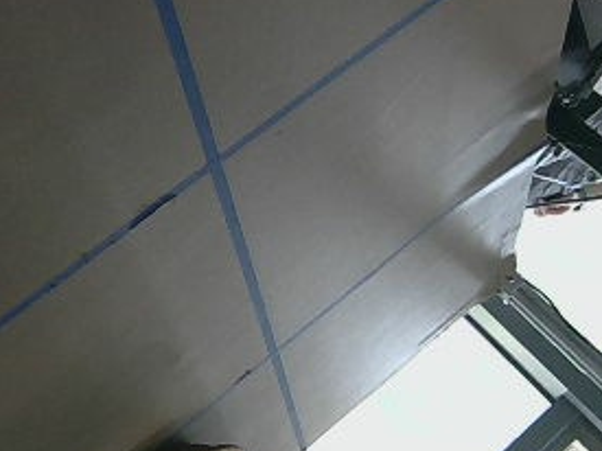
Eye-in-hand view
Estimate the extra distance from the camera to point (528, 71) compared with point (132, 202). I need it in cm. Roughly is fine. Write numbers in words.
thirty-one centimetres
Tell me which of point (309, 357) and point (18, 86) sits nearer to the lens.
point (18, 86)
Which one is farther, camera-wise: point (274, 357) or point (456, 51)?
point (274, 357)
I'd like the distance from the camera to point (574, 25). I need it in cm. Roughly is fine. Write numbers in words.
one hundred twelve centimetres
